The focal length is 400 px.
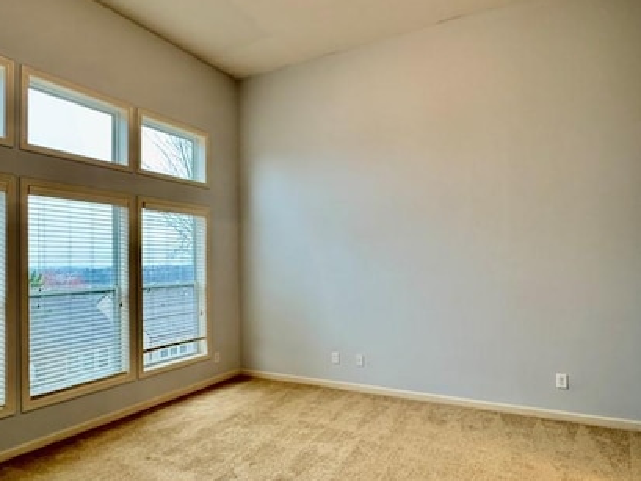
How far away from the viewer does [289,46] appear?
4.46 metres

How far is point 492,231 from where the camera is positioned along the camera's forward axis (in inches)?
143

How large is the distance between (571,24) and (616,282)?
226 centimetres

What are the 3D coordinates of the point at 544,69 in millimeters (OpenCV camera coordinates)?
(2014, -1514, 3492)

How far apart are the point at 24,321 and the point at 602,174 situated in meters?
4.71

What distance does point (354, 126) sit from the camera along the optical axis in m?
4.42

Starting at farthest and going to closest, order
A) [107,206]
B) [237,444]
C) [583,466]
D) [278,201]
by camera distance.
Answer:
[278,201] → [107,206] → [237,444] → [583,466]

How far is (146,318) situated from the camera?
4037 mm

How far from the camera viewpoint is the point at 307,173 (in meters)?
4.68

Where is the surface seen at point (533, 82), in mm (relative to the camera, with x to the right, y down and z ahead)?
(1936, -1417, 3530)

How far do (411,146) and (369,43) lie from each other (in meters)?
1.26

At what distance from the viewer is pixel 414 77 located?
4.10 meters

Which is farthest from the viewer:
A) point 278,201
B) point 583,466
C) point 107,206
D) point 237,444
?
point 278,201

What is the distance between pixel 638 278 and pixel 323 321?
3000mm

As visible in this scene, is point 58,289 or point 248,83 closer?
point 58,289

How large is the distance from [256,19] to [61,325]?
3226mm

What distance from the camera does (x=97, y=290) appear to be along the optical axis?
12.0 ft

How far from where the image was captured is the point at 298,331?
466 cm

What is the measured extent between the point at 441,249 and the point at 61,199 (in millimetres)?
3343

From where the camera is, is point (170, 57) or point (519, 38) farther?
point (170, 57)

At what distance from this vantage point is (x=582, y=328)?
324 cm

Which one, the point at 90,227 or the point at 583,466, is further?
the point at 90,227

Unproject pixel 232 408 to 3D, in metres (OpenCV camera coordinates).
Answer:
(-0.83, 1.64, 3.87)
